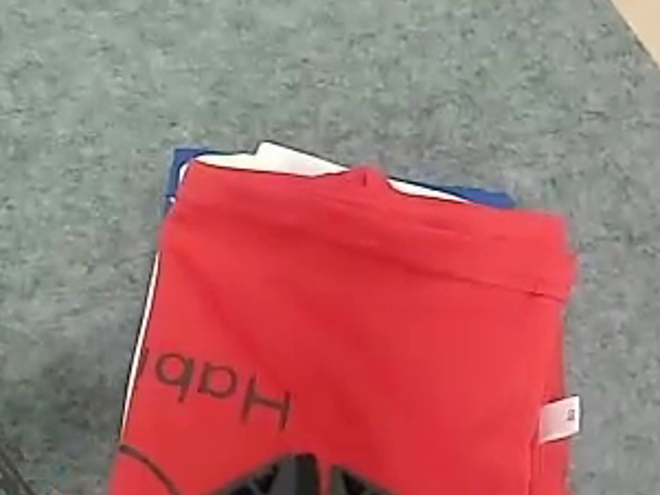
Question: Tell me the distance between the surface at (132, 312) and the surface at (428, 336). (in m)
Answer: Around 0.118 m, point to point.

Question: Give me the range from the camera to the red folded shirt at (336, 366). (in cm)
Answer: The depth is 34.7 cm.

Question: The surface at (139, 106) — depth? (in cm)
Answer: 44.0 cm.

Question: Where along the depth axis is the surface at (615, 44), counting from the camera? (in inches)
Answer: Its depth is about 20.8 in.

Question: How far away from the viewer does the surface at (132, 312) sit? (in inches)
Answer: Somewhere near 15.3 in.

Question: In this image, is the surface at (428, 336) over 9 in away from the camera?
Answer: Yep.

